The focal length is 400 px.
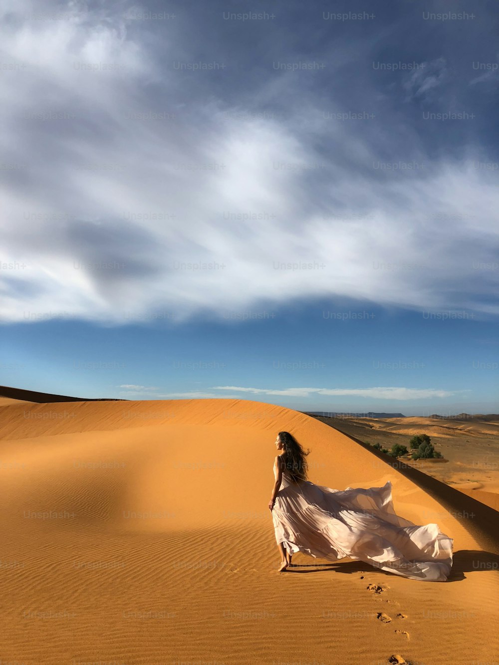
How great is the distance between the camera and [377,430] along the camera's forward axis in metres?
50.7

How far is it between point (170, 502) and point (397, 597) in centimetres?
925

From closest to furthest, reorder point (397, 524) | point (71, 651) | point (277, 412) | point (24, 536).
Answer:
point (71, 651) < point (397, 524) < point (24, 536) < point (277, 412)

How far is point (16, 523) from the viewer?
33.3ft

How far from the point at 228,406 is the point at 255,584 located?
763 inches

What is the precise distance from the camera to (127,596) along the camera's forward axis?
5617 mm

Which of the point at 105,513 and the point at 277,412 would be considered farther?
the point at 277,412

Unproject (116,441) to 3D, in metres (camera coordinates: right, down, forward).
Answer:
(-6.76, 5.55, 20.56)

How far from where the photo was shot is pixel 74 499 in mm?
13008

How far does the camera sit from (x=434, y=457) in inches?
1063

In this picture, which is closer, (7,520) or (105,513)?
(7,520)

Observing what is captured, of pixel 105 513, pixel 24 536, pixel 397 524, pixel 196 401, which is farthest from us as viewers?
pixel 196 401

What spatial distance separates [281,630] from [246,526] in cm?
588

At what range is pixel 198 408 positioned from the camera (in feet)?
88.7

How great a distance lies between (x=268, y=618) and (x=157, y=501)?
9504 millimetres

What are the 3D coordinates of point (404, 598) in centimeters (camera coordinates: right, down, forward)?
(205, 353, 536)

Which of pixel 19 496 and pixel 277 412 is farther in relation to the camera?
pixel 277 412

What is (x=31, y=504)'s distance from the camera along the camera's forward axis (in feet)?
39.5

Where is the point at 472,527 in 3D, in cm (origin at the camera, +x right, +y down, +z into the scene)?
(506, 442, 916)

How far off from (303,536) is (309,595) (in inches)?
48.2

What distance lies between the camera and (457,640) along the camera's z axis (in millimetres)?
4453

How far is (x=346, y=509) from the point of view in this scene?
22.3ft

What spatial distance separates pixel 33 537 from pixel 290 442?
6.54 metres
